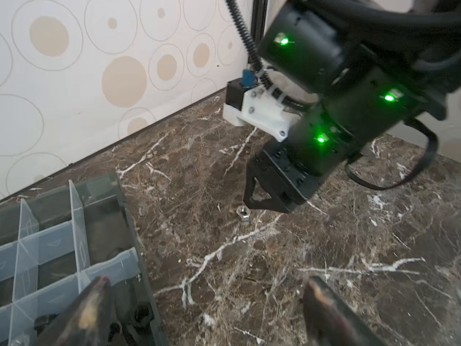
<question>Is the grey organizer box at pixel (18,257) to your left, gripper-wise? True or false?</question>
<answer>True.</answer>
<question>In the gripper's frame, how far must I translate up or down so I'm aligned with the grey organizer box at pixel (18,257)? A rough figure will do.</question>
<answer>Down: 14 cm.</answer>
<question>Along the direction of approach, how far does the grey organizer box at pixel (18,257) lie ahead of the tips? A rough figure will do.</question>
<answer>14 cm.</answer>
